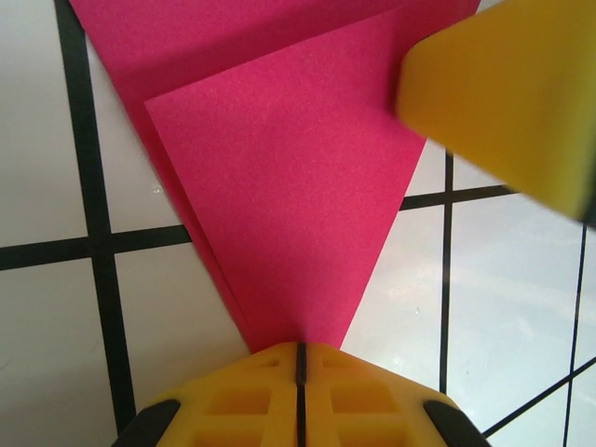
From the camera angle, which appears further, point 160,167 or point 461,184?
point 461,184

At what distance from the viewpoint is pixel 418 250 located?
115 millimetres

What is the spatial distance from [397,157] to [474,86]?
39 millimetres

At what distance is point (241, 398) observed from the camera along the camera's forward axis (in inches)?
2.77

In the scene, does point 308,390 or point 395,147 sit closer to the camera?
point 308,390

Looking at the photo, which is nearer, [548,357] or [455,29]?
[455,29]

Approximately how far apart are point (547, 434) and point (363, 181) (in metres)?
0.177

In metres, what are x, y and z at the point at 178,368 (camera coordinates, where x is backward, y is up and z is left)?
(-0.080, -0.031, 0.026)

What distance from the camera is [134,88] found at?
68 millimetres

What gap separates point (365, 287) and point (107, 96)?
0.253 ft

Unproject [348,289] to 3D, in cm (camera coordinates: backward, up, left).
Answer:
(-10.0, -1.7, -1.4)

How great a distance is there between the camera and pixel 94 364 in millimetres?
72

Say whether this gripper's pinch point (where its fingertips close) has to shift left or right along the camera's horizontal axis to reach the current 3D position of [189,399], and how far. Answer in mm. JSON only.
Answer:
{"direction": "left", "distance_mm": 20}

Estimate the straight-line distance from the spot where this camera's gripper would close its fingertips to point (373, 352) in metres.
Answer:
0.028

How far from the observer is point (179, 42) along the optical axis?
0.232 feet

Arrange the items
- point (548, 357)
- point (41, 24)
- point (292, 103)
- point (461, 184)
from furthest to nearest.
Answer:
1. point (548, 357)
2. point (461, 184)
3. point (292, 103)
4. point (41, 24)

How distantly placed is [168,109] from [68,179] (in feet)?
0.072

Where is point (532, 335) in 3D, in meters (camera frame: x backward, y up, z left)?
(-0.159, -0.048, -0.103)

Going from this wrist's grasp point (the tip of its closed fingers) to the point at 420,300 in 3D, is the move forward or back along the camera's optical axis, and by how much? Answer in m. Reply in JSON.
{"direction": "forward", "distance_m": 0.025}

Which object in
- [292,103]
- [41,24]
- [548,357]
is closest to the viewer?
[41,24]

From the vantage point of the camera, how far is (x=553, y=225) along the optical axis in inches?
6.16

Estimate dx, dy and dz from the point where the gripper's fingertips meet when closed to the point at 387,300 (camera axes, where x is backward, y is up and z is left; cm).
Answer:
(-1.7, 1.2, -2.6)

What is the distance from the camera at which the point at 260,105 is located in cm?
7.9

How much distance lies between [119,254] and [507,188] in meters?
0.130

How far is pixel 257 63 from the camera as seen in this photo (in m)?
0.077

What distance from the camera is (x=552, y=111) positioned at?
0.051 m

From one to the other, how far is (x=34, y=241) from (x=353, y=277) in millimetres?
72
